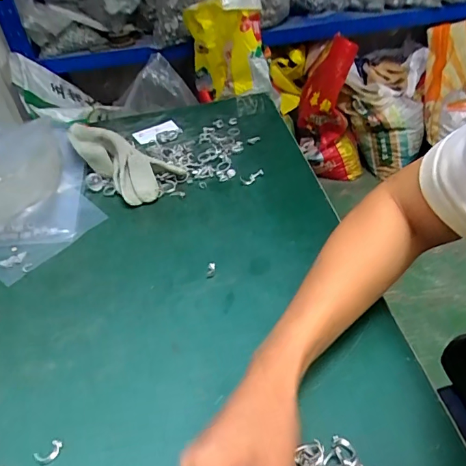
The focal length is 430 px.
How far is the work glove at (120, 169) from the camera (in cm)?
62.3
